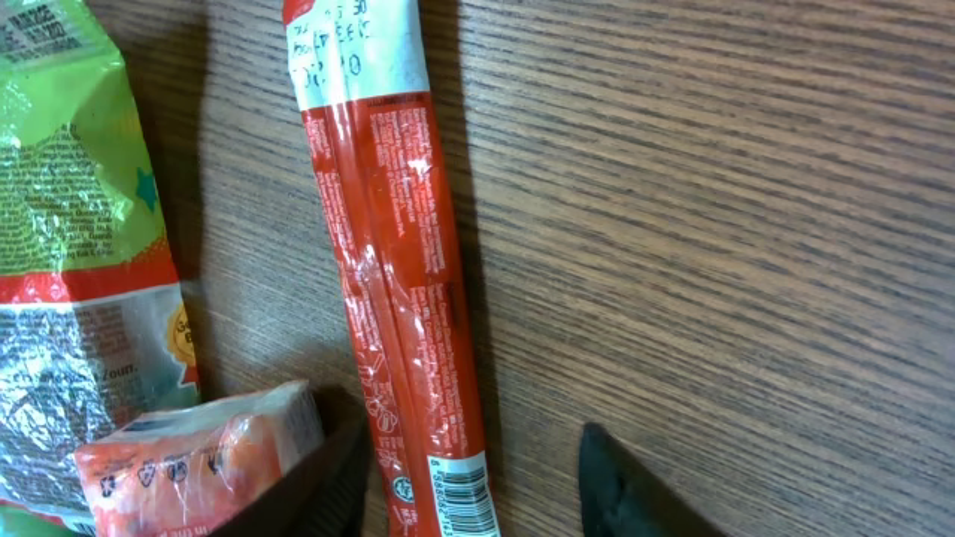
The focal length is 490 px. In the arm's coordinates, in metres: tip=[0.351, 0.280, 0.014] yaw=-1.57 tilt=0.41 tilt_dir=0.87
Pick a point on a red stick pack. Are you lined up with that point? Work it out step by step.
Red stick pack: pixel (355, 52)
Spot straight below the gripper: (504, 395)
Gap right in the image ≈ -0.028 m
Gap up in the image ≈ 0.077 m
Image right, in the arm's axes = (cos(yaw), sin(yaw)) = (cos(-1.57), sin(-1.57)) = (0.001, -1.000)
Image up, in the arm's axes = (-sin(yaw), cos(yaw)) = (1.000, 0.001)
Move = gap right * image right + gap up * image up = -0.028 * (0.001, -1.000) + 0.077 * (1.000, 0.001) = (0.077, 0.028) m
Target = tip + move = (0.351, 0.280) + (0.077, 0.028) = (0.428, 0.308) m
Length of the move = sqrt(0.077^2 + 0.028^2) = 0.082 m
Lined up (within 0.02 m)? 0.082 >= 0.02, so no
